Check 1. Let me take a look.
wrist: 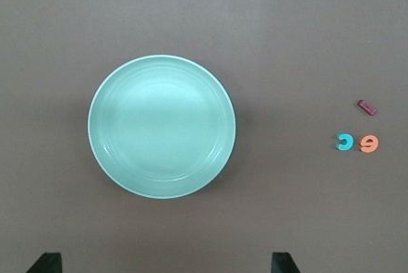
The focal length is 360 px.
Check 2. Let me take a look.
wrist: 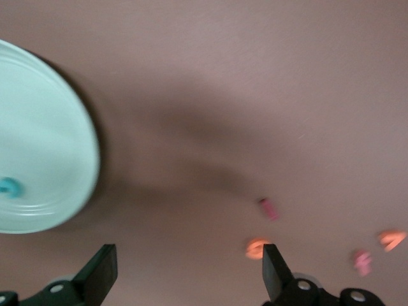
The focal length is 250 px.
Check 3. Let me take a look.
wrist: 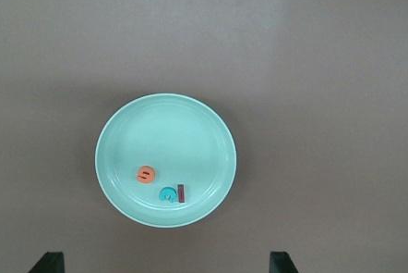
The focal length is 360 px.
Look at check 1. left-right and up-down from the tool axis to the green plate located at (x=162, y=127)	Left 0.028 m / up 0.030 m.
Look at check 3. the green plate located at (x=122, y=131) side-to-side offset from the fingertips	Left 0.085 m.
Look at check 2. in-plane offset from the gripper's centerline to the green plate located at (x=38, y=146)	Left 0.166 m / up 0.063 m.
